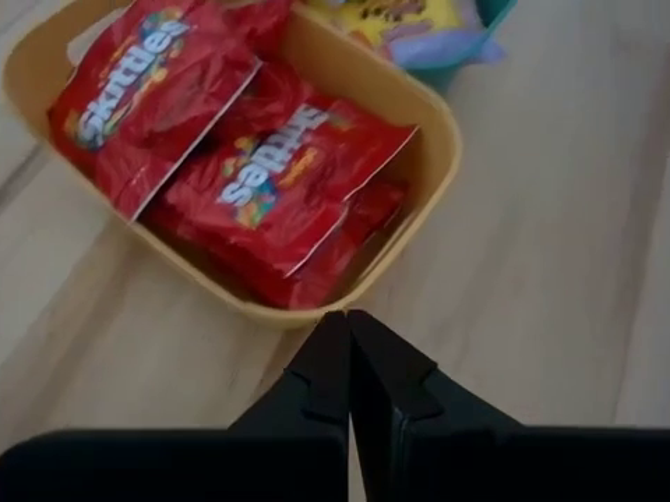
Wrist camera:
As for the spot at 592,366 and the spot at 634,78, the farther away is the spot at 634,78.
The spot at 592,366 and the spot at 663,412 are 3.3 cm apart.
The image puts the spot at 606,269 at a depth of 22.5 cm.
The spot at 616,412 has a depth from the camera of 19.8 cm.
The spot at 351,57 appears at a camera distance of 17.3 cm.
The spot at 663,412 sits 20.1 cm from the camera.
By my estimate, the spot at 617,402 is 20.0 cm from the camera.
The vector from the spot at 617,402 to the spot at 616,412 has a length of 0.4 cm.
